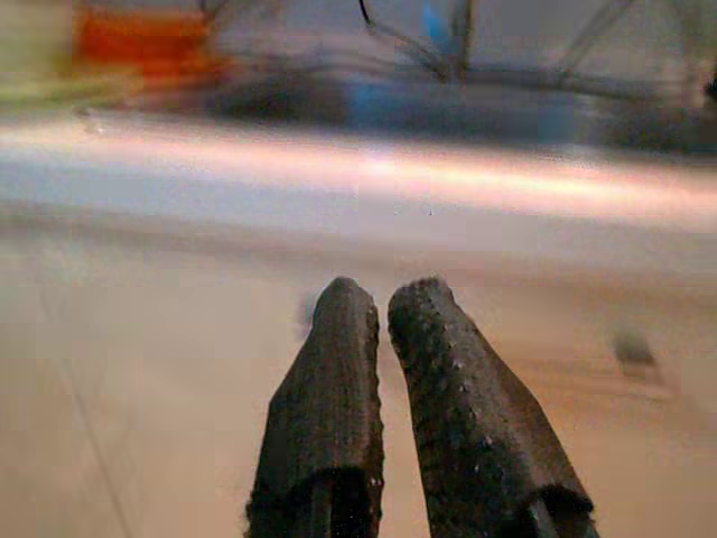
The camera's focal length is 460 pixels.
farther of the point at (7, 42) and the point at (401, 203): the point at (7, 42)
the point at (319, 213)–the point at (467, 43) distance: 551 mm
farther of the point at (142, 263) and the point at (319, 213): the point at (142, 263)
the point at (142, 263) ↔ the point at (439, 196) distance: 194 mm
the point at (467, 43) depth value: 661 mm
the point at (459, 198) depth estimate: 224 mm
